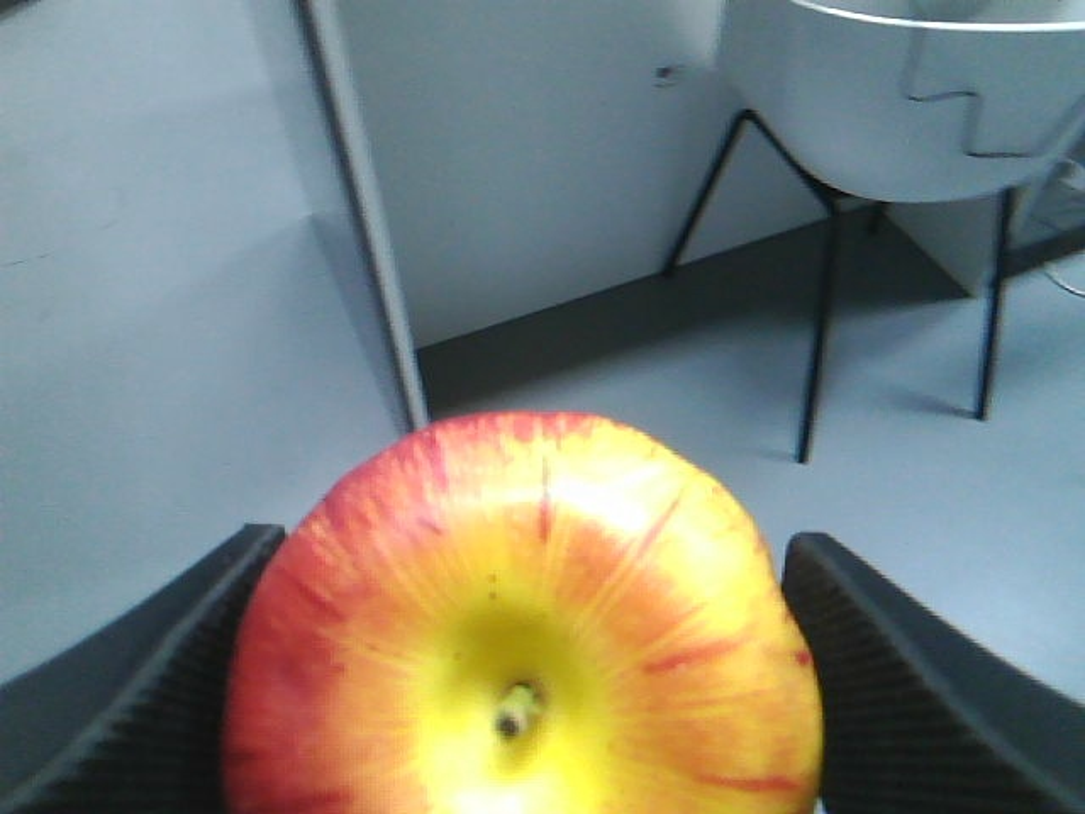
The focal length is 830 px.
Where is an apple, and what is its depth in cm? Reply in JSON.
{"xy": [526, 626], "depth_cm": 9.8}
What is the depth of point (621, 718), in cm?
9.4
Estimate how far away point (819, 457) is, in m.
1.49
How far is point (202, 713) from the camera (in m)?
0.09
